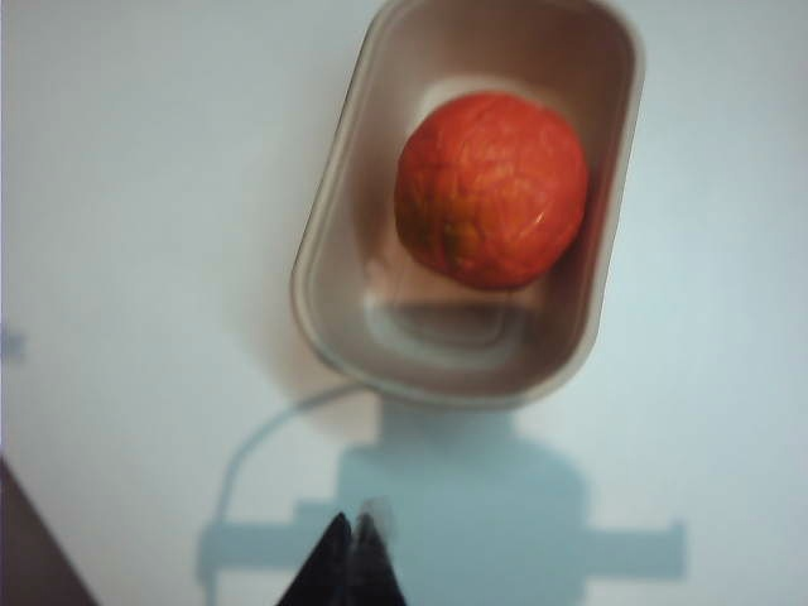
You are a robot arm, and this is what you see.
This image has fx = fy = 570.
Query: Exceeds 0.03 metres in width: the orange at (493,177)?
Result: Yes
